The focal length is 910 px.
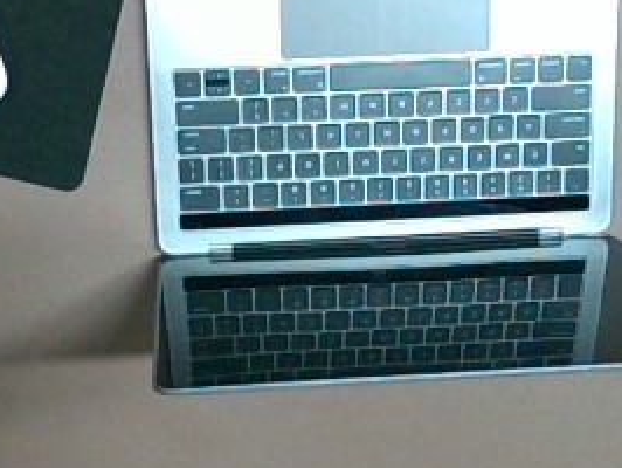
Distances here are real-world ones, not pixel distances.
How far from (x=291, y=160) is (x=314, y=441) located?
19.6 centimetres

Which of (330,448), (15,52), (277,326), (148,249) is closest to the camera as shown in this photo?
(277,326)

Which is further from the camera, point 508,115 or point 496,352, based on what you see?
point 508,115

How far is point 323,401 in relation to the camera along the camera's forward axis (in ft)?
2.06

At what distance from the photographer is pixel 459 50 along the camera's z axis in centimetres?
59.1

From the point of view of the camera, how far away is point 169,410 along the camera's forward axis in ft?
2.01

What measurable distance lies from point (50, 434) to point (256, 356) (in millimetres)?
248

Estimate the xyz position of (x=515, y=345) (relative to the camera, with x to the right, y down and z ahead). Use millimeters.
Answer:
(95, 52, 441)

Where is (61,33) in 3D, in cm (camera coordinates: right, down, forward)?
(-15.8, -12.6, 55.6)

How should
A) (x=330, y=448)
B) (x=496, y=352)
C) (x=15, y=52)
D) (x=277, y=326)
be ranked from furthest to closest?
(x=330, y=448)
(x=15, y=52)
(x=277, y=326)
(x=496, y=352)

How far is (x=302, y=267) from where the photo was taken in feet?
1.86

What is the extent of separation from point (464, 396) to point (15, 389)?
307 mm

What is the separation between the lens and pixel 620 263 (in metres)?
0.57

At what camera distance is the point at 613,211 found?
63.6 centimetres

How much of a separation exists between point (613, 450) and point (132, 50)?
0.43 m

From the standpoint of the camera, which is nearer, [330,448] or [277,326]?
[277,326]

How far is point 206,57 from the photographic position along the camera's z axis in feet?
1.86

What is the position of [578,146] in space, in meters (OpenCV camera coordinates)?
(0.174, -0.058, 0.617)

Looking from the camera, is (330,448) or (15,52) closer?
(15,52)

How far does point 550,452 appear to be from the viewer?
2.172 feet

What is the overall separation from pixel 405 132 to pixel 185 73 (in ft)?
0.48

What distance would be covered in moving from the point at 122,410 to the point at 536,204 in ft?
1.01

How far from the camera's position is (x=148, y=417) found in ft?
2.01
